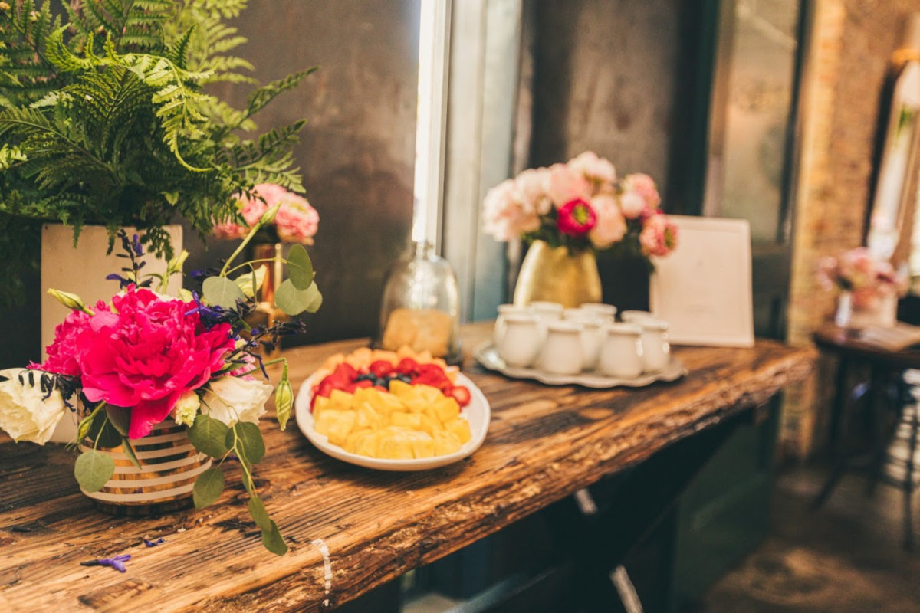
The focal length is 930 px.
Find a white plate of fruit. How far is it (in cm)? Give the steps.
Position in the image: (392, 410)
Edges: (294, 402), (487, 419)
Apparent span = √((487 − 294)² + (419 − 402)²) = 194 px
Real span ≈ 24.0 cm
Distance = focal length × real span ÷ apparent span = 930 × 24.0 ÷ 194 = 115.1 cm
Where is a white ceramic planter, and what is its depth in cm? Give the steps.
Position in the image: (83, 280)
Edges: (52, 440), (104, 227)
Apparent span = √((104 − 52)² + (440 − 227)²) = 219 px
Real span ≈ 25.6 cm
Distance = focal length × real span ÷ apparent span = 930 × 25.6 ÷ 219 = 108.7 cm
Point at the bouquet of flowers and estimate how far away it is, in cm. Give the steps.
Position in the image: (580, 210)
Edges: (484, 198), (676, 228)
Apparent span = √((676 − 484)² + (228 − 198)²) = 194 px
Real span ≈ 35.8 cm
Distance = focal length × real span ÷ apparent span = 930 × 35.8 ÷ 194 = 171.6 cm
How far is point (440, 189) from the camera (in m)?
2.122
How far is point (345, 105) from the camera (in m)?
1.652
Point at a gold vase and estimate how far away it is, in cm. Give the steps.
Position in the image: (557, 276)
Edges: (518, 275), (599, 279)
Apparent span = √((599 − 518)² + (279 − 275)²) = 81 px
Real span ≈ 15.6 cm
Distance = focal length × real span ÷ apparent span = 930 × 15.6 ÷ 81 = 179.1 cm
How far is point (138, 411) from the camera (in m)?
0.887
